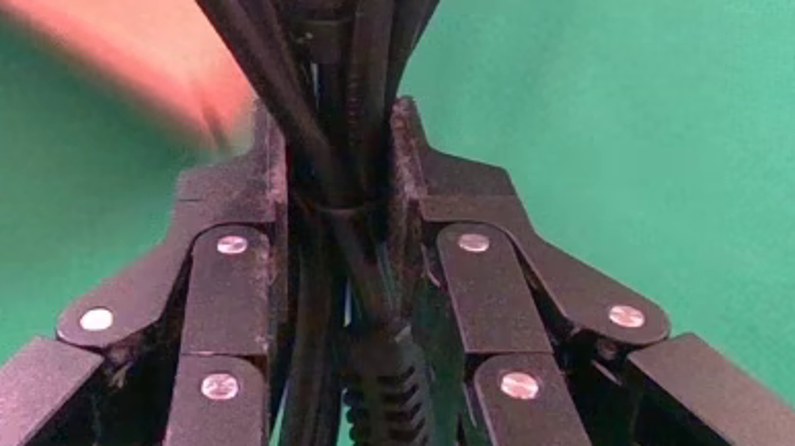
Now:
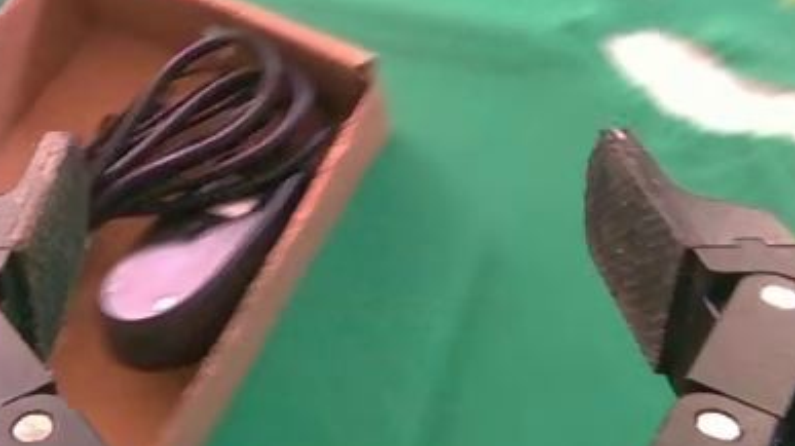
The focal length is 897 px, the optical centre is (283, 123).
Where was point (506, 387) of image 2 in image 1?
out of view
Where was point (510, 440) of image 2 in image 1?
[605, 1]
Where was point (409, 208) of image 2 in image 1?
out of view
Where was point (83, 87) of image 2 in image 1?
out of view
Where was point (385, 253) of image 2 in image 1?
out of view
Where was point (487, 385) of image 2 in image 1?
out of view
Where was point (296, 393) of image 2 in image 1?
out of view
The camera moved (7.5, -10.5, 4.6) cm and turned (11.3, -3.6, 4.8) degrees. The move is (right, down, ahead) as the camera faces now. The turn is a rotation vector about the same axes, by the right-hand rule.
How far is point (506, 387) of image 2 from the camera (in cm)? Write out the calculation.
Match in image 1: out of view, so can't triangulate
Depth by eye ~ 33.4 cm
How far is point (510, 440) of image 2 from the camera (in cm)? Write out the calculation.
Match in image 1: (605, 1)
Lens distortion: small
Without the rotation = (605, 1) rotated by (-11.3, 3.6, -4.8) degrees = (662, 148)
Parallax in y = 148 - 440 = -292 px
Pixels from centre = 148 - 123 = 25 px
Depth = (focal length * move down - pixels from centre * move ahead) / parallax = (897 * (-10.5) - 25 * 4.6) / (-292) = (-9418.5 - 115) / (-292) = -9533.5 / (-292) = 32.6 cm
